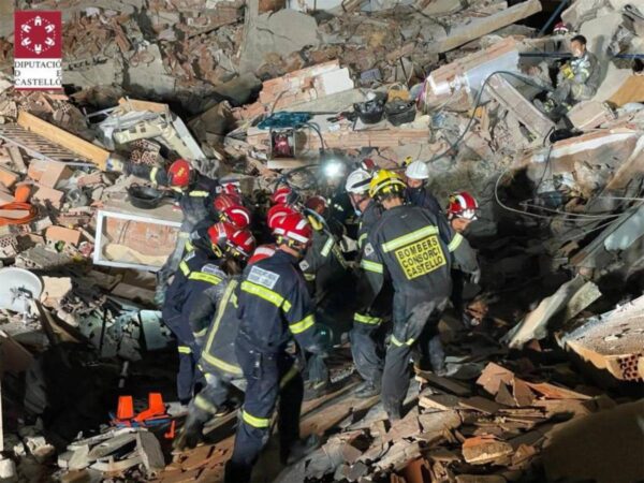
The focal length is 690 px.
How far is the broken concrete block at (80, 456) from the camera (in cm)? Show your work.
Edge pixels: (79, 445), (79, 469)
Actual size ≈ 19.4 cm
Apparent size = 469 - 445 = 24 px
Depth = focal length * actual size / apparent size = 690 * 19.4 / 24 = 557.7 cm
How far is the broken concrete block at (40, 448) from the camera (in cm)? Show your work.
Edge pixels: (27, 447), (54, 447)
Actual size ≈ 23.0 cm
Apparent size = 54 - 27 = 27 px
Depth = focal length * actual size / apparent size = 690 * 23.0 / 27 = 587.8 cm
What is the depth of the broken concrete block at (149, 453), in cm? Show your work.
Edge pixels: (142, 429), (156, 472)
Actual size ≈ 36.2 cm
Apparent size = sqrt((156 - 142)^2 + (472 - 429)^2) = 45 px
Depth = focal length * actual size / apparent size = 690 * 36.2 / 45 = 555.1 cm
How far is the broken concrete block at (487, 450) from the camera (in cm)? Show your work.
Edge pixels: (461, 450), (513, 450)
Actual size ≈ 32.2 cm
Apparent size = 513 - 461 = 52 px
Depth = focal length * actual size / apparent size = 690 * 32.2 / 52 = 427.3 cm
